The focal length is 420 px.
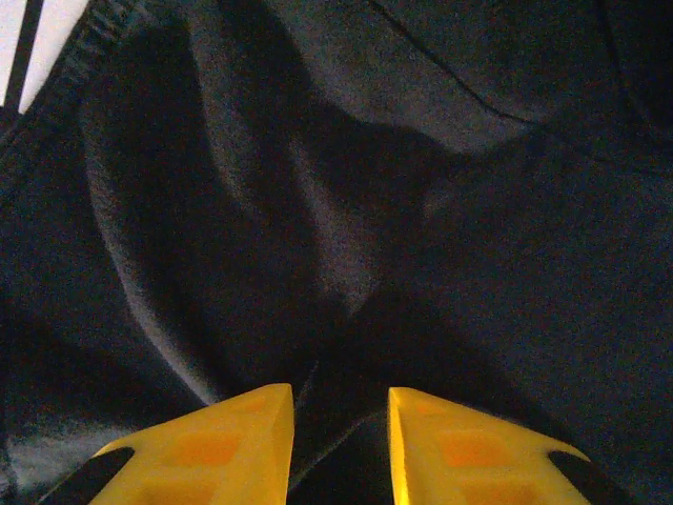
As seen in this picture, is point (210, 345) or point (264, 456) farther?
point (210, 345)

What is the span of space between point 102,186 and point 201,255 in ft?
0.102

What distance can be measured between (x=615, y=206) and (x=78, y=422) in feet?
0.556

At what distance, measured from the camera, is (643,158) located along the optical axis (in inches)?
4.60

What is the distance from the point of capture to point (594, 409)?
13.4 centimetres

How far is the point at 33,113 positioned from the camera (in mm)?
108

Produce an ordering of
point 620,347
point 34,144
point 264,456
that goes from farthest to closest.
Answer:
point 620,347 > point 34,144 > point 264,456

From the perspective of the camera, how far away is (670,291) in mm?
127

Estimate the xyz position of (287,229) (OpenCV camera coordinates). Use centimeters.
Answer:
(-1.3, -0.7, 11.4)

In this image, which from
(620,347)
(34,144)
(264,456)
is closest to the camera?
(264,456)

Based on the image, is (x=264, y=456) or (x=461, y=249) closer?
(x=264, y=456)

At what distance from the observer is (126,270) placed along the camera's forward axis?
11.4 cm

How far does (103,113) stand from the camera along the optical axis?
0.107 m

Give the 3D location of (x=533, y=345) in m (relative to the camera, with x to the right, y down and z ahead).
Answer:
(0.062, 0.028, 0.128)

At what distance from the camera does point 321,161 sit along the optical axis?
0.111m

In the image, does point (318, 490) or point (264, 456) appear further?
point (318, 490)

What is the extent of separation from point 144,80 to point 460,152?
0.086 m

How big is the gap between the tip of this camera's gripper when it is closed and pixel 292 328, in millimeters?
34

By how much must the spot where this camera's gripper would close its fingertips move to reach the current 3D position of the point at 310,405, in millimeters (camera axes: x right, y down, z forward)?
(-9, 11, 30)

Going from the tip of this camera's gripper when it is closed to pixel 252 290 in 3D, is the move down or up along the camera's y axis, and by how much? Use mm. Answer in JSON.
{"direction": "up", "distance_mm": 24}

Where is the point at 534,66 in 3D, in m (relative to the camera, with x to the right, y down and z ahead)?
(0.053, -0.050, 0.110)

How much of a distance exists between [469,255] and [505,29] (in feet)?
0.197

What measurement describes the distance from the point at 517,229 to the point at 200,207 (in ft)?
0.294

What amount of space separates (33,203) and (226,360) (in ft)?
0.222

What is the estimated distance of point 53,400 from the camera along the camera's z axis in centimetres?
12.1

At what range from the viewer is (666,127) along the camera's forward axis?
11.6cm

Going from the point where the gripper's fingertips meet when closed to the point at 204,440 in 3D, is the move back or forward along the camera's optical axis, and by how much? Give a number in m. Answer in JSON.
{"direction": "back", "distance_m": 0.022}
